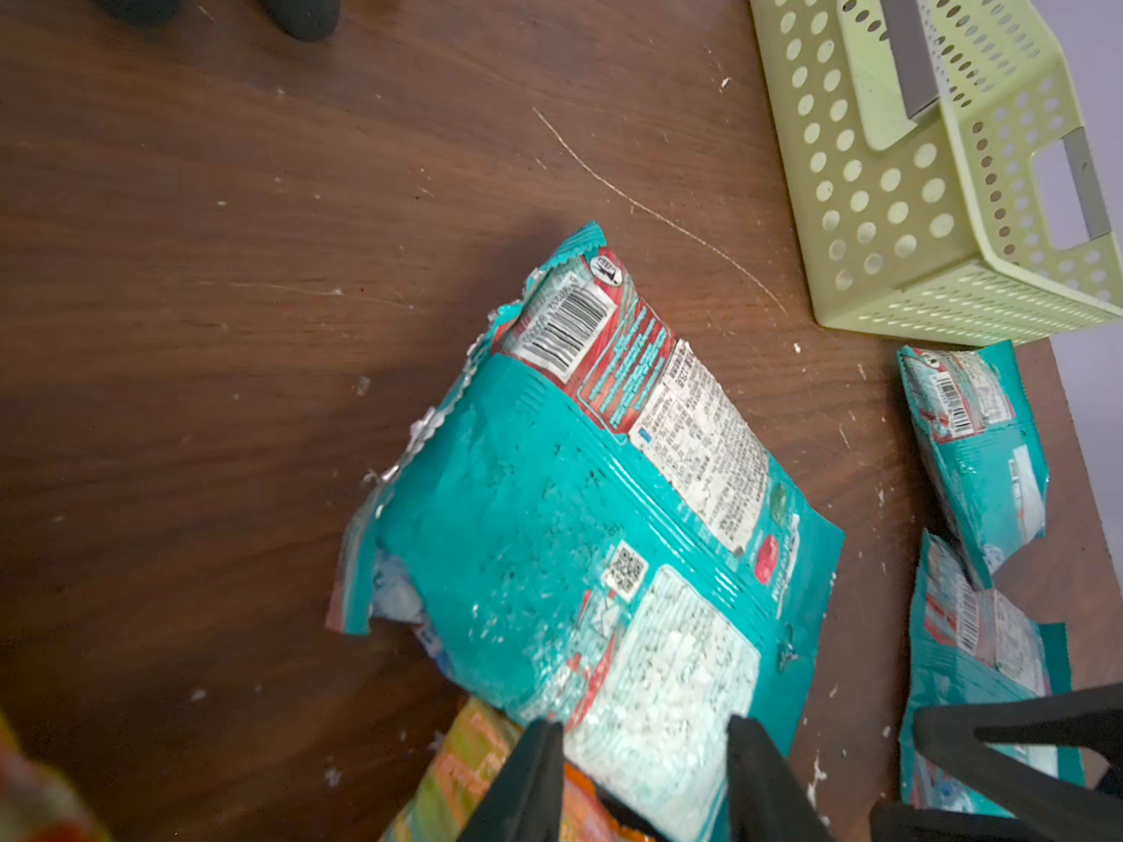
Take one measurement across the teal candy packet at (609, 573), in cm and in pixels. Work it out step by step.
Physical span ≈ 11.6 cm
Edge pixels: (516, 720), (725, 394)
Span in pixels = √((725 - 516)² + (720 - 394)²) = 387 px
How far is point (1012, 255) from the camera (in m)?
0.435
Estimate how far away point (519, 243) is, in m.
0.177
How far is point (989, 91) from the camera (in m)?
0.429
